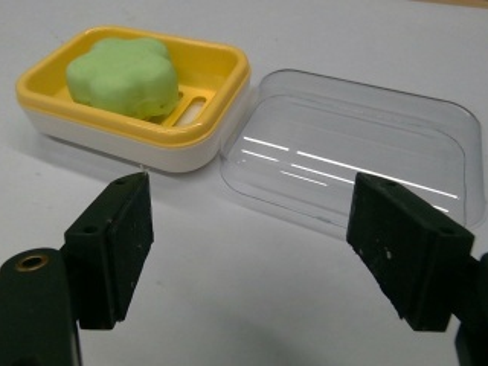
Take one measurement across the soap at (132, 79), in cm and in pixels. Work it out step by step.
Physical span ≈ 6.4 cm
Edge pixels: (66, 79), (177, 79)
Apparent span = 177 − 66 = 111 px
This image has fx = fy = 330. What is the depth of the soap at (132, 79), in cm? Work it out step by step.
Distance = focal length × physical span / apparent span = 330 × 6.4 / 111 = 19.0 cm
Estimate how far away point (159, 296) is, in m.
0.15
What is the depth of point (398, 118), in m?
0.21
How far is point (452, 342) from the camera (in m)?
0.13
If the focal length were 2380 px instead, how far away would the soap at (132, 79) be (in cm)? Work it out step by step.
Distance = focal length × physical span / apparent span = 2380 × 6.4 / 111 = 137.2 cm
